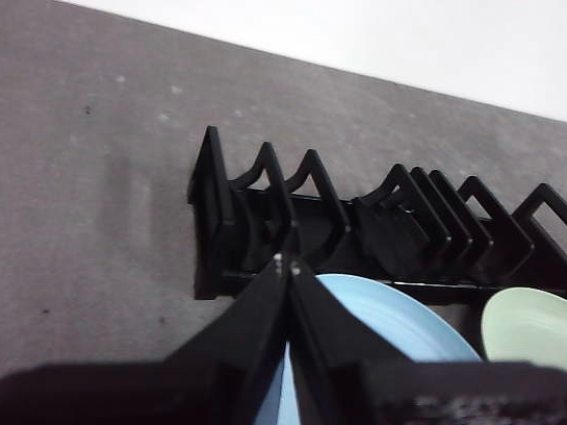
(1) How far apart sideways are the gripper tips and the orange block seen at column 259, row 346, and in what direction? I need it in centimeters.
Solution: I'd need a view that shows the orange block, and this one doesn't.
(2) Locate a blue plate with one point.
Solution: column 383, row 316
